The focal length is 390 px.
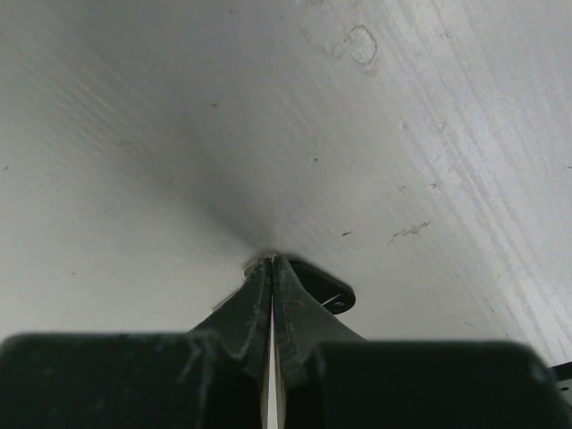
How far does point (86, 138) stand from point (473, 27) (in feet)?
0.368

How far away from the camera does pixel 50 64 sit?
100mm

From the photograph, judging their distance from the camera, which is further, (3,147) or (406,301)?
(406,301)

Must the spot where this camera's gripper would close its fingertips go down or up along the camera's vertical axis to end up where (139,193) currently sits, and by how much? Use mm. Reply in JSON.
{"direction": "up", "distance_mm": 26}

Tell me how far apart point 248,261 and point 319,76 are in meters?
0.077

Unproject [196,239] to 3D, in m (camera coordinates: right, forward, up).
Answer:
(-0.034, 0.143, -0.010)

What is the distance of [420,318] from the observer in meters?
0.187

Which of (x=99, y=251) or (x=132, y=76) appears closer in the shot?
(x=132, y=76)

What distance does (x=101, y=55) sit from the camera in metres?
0.099

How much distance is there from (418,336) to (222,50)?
0.551ft

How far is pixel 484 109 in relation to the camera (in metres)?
0.116

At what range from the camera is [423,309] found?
18.2 cm

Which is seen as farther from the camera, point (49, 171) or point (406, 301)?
point (406, 301)

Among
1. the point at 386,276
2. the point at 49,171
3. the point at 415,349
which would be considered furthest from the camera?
the point at 386,276

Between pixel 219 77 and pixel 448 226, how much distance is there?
0.099 meters

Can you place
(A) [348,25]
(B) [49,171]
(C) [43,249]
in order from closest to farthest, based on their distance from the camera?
(A) [348,25]
(B) [49,171]
(C) [43,249]

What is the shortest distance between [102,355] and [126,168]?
0.329ft

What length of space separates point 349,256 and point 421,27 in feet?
0.277

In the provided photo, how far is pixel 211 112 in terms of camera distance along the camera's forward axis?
4.39 inches

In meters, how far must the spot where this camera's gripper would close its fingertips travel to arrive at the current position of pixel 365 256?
0.037

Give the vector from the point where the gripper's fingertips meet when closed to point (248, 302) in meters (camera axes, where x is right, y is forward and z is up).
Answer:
(-0.004, -0.054, -0.003)

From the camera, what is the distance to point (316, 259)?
0.502ft

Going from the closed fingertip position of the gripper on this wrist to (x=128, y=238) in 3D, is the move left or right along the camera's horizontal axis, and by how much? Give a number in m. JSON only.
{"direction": "left", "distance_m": 0.053}

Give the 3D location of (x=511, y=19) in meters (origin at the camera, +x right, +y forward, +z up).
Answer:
(0.057, 0.099, 0.049)

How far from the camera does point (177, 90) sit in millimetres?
107

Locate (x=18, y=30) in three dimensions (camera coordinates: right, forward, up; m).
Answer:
(-0.067, 0.094, 0.046)

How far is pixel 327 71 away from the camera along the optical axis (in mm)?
106
